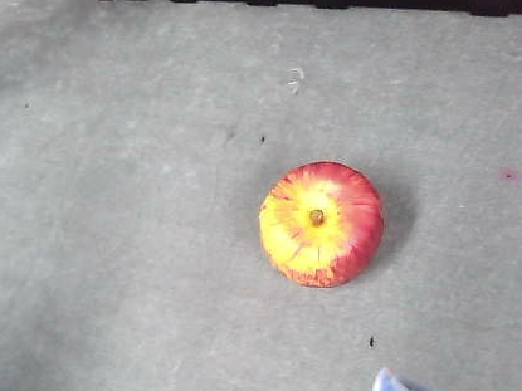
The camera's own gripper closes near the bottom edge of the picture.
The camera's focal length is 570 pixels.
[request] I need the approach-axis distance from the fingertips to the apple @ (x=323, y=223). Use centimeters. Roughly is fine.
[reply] About 19 cm.
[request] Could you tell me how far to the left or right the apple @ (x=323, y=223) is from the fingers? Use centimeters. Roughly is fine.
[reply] Right 8 cm.
